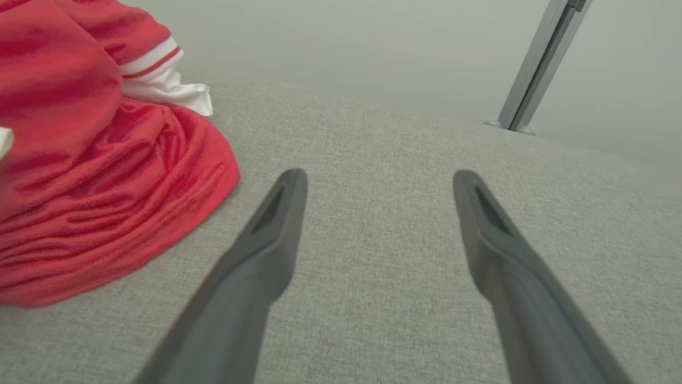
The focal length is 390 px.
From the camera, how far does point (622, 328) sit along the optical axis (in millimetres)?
223

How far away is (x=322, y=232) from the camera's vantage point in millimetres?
255

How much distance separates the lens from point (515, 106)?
702 mm

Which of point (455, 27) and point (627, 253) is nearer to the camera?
point (627, 253)

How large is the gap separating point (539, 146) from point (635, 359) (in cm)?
24.5

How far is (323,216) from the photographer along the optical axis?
0.874ft

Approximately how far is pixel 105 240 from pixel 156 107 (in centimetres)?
9.3

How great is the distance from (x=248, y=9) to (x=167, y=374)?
722mm

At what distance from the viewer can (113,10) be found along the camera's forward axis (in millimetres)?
256

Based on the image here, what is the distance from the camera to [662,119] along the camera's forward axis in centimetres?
65.6

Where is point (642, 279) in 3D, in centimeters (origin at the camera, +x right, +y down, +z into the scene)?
(21.4, 6.4, 25.6)

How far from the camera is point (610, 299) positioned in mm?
238

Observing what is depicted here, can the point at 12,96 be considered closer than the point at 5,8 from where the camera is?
Yes

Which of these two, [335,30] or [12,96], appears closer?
[12,96]

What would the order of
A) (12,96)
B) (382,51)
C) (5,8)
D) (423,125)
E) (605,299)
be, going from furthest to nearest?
(382,51) > (423,125) > (605,299) > (5,8) > (12,96)

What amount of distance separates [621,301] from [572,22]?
1.767 feet

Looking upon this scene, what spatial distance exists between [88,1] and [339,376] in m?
0.279

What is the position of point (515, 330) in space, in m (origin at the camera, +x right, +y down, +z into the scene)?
(0.030, 0.024, 0.065)

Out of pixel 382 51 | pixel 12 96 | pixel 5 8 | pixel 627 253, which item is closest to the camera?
pixel 12 96

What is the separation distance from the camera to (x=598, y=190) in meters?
0.340

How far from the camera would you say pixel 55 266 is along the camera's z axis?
19.8 centimetres

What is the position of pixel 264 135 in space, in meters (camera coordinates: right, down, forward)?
(-0.063, -0.048, 0.335)

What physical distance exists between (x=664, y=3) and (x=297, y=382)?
756 mm
